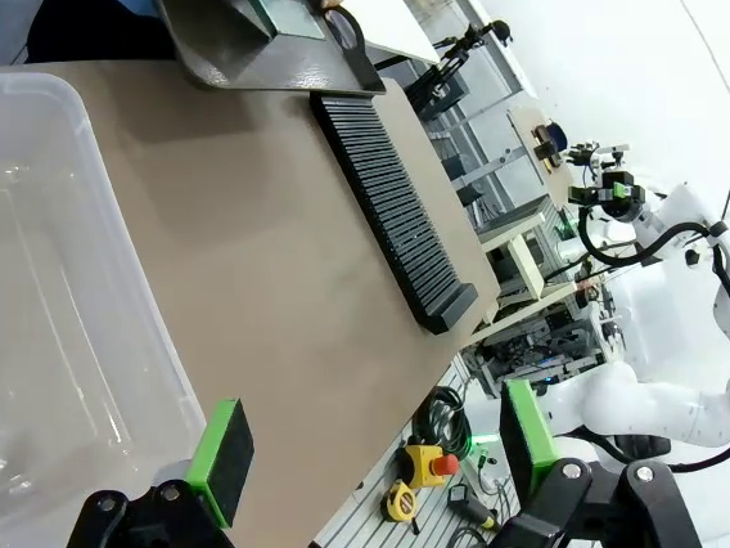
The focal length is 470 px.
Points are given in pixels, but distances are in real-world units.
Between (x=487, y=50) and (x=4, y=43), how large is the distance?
3.150m

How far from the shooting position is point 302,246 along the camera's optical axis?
2.027ft

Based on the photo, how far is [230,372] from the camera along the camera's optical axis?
460mm

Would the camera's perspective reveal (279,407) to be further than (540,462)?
Yes

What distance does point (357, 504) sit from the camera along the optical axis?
2.315ft

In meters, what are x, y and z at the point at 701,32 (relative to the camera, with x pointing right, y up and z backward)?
(2.794, 1.981, -2.762)

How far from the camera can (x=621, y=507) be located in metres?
0.087

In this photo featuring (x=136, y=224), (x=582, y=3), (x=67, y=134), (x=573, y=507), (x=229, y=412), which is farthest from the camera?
(x=582, y=3)

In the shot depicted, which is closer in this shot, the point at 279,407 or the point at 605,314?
the point at 279,407

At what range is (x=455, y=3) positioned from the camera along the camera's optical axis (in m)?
3.313

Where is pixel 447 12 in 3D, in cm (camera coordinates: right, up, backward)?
(71.0, 221.3, -348.9)

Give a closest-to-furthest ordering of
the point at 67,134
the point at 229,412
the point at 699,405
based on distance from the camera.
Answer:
the point at 229,412
the point at 67,134
the point at 699,405

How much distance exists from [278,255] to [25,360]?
33.6cm

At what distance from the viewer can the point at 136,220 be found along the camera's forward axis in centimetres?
43.3

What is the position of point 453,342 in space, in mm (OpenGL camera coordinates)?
(163, -127, -846)

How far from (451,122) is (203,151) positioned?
11.690 ft

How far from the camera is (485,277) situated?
1.067 m

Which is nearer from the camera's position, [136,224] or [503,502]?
[136,224]

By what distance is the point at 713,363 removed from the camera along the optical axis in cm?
335.0

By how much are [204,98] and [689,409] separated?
987mm

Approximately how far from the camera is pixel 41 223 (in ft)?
1.137

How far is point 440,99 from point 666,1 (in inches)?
87.66

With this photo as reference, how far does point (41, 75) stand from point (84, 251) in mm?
153
